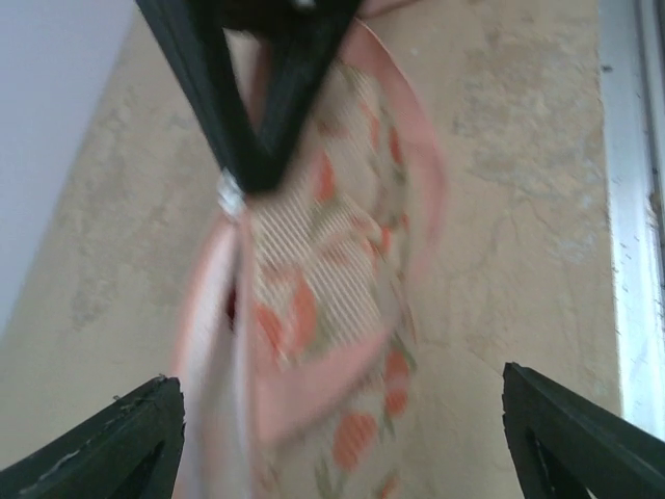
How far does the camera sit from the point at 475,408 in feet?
0.798

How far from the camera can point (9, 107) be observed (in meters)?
0.569

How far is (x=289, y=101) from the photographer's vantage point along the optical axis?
5.41 inches

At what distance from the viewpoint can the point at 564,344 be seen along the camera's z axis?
23.3cm

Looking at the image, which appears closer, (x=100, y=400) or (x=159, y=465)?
(x=159, y=465)

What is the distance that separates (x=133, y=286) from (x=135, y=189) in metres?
0.140

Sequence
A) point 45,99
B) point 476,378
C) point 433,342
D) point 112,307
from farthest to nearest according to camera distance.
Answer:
point 45,99, point 112,307, point 433,342, point 476,378

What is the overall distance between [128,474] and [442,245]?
9.84 inches

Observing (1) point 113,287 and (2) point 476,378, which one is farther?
(1) point 113,287

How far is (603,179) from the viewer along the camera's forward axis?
0.254 metres

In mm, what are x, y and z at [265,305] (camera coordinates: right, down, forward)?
(-22, 18, 132)

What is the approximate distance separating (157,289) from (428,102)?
325 millimetres

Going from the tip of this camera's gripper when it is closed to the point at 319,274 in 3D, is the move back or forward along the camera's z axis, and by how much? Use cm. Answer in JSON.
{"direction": "forward", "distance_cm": 5.3}

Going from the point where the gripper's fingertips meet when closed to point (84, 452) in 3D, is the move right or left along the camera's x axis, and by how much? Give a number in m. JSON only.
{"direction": "left", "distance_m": 0.040}

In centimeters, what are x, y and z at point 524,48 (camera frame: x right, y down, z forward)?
(14.9, -15.9, 31.5)

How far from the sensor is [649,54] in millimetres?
271

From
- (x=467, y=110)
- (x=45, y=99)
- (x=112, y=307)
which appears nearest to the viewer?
(x=467, y=110)

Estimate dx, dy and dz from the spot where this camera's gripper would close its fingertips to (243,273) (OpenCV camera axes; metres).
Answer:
(-0.031, -0.026, 0.039)

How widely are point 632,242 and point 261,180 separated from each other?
0.224 m

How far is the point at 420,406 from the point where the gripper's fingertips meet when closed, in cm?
18.5

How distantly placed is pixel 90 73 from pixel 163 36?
68.6 centimetres

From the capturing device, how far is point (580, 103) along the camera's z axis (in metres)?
0.278

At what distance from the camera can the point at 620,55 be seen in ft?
0.916

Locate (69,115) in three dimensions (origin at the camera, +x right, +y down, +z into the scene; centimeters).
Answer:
(-42.0, -21.4, 63.7)

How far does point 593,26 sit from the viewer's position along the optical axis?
29.4 cm

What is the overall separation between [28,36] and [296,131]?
683 millimetres

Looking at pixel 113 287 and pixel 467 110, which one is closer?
pixel 467 110
